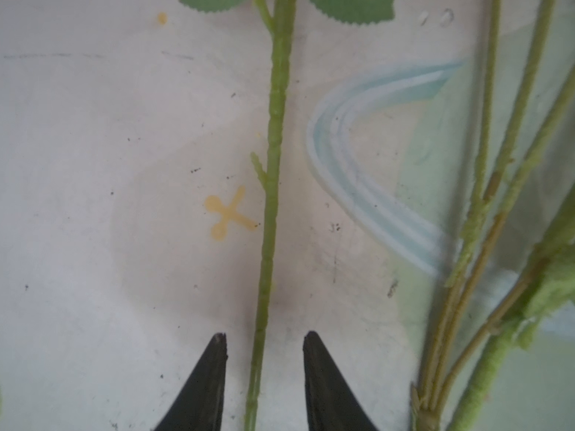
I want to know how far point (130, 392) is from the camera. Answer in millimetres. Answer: 105
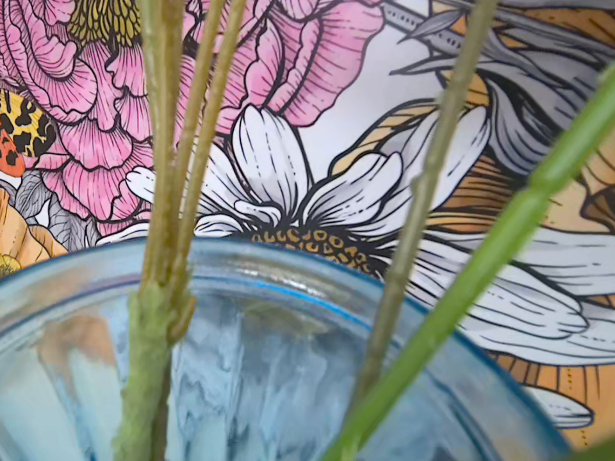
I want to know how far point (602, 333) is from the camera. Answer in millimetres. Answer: 246
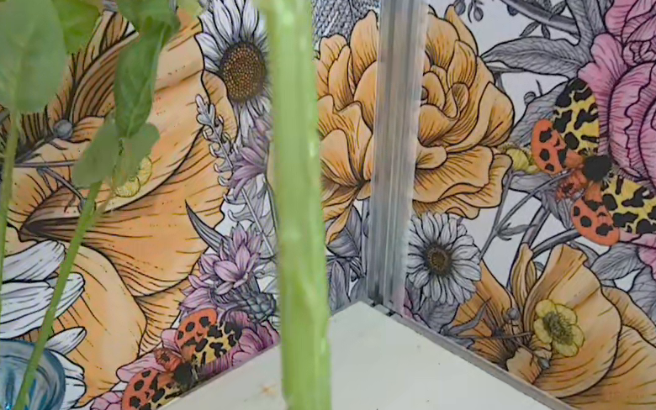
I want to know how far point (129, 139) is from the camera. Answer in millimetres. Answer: 291
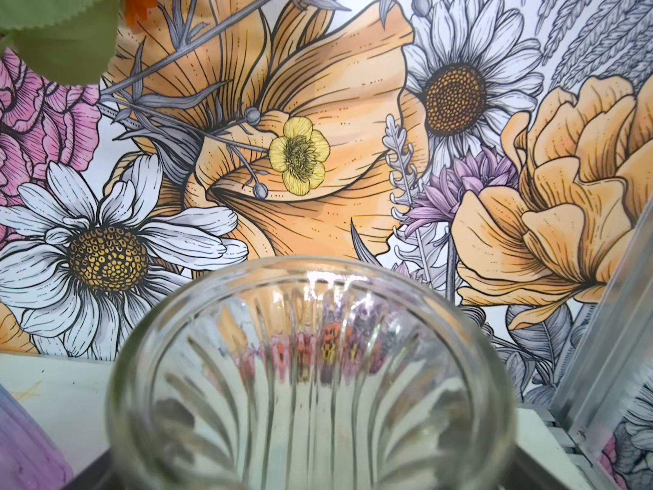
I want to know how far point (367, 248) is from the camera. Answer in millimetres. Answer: 297
